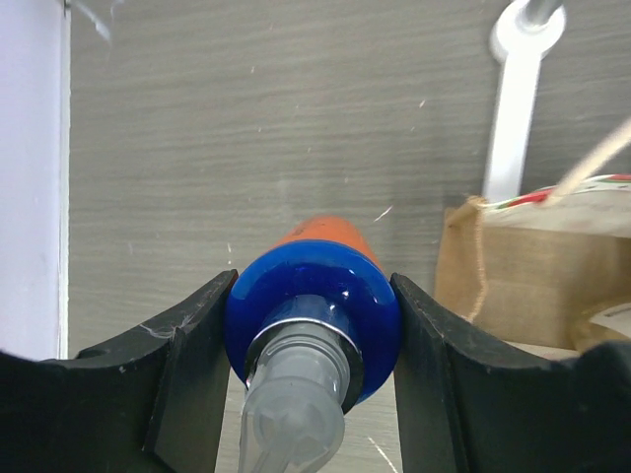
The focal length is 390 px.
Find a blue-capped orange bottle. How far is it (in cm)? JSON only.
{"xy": [312, 325], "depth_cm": 9.9}
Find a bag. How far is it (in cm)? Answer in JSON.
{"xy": [533, 268], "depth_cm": 38.1}
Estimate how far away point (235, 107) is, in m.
0.462
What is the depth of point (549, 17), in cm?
33.2
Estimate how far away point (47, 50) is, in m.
0.542
